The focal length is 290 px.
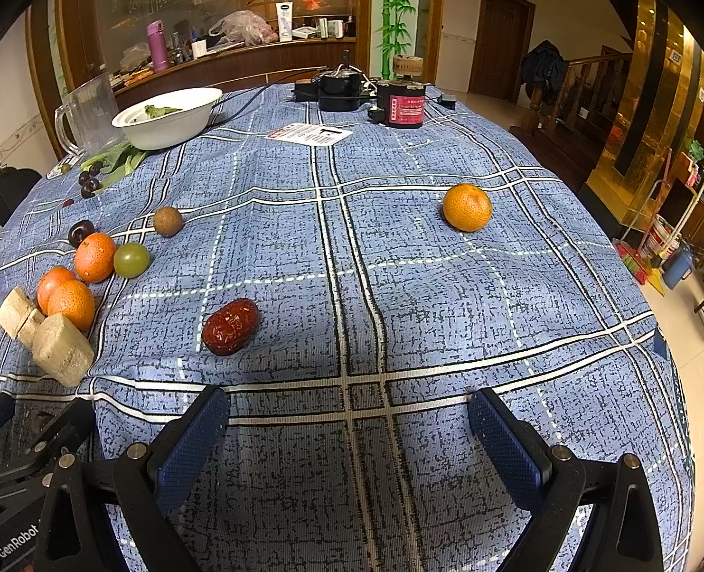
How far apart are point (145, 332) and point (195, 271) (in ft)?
0.155

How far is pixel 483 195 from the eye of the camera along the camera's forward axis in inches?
6.44

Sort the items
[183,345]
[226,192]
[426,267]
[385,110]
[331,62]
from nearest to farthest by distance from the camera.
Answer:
[183,345] < [426,267] < [226,192] < [385,110] < [331,62]

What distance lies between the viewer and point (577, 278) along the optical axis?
0.495 feet

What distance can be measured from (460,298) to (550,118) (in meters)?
3.366

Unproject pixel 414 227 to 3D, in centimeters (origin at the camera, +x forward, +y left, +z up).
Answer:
(17.9, -3.9, 3.7)

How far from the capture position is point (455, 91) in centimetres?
337.2

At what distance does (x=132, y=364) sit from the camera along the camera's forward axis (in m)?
0.103

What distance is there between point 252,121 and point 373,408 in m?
0.366

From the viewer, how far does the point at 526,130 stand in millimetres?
2385

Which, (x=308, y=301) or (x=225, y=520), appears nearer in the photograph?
(x=225, y=520)

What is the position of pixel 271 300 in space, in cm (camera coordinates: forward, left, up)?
(14.2, 4.0, -0.7)

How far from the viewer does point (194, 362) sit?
107 mm

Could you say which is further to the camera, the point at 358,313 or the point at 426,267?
the point at 426,267

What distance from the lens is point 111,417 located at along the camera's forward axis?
9.3 centimetres

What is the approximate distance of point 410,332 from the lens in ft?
0.415

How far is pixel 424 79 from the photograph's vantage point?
2.881 feet

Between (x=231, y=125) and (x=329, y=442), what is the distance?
373mm

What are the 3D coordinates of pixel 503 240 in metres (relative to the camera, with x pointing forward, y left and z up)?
(0.176, -0.102, 0.032)

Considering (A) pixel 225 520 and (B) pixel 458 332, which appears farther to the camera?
(B) pixel 458 332

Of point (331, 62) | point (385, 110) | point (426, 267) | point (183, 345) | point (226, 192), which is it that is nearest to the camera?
point (183, 345)

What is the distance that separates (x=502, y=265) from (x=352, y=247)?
0.292ft

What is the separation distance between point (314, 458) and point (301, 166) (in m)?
0.215
